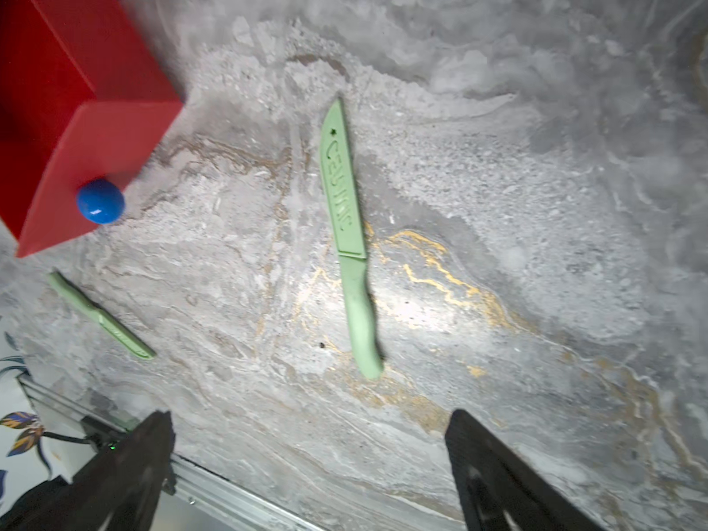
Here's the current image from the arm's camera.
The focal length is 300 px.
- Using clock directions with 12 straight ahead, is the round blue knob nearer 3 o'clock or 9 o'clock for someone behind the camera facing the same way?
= 9 o'clock
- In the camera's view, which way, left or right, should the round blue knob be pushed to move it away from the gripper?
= left
